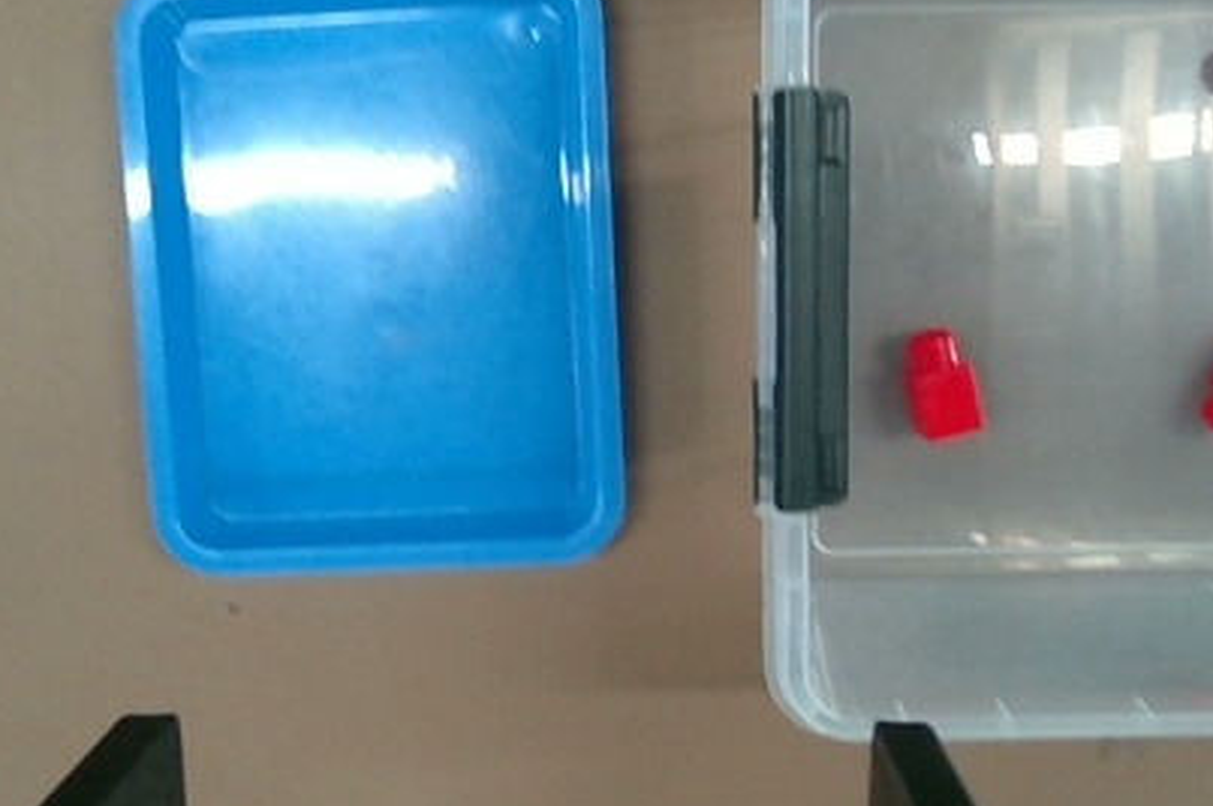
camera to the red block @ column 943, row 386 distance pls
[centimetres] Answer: Measured from the camera, the red block @ column 943, row 386 is 62 centimetres away.
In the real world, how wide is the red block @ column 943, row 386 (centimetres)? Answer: The red block @ column 943, row 386 is roughly 4 centimetres across.
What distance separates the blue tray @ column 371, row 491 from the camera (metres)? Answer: The blue tray @ column 371, row 491 lies at roughly 0.67 metres from the camera.
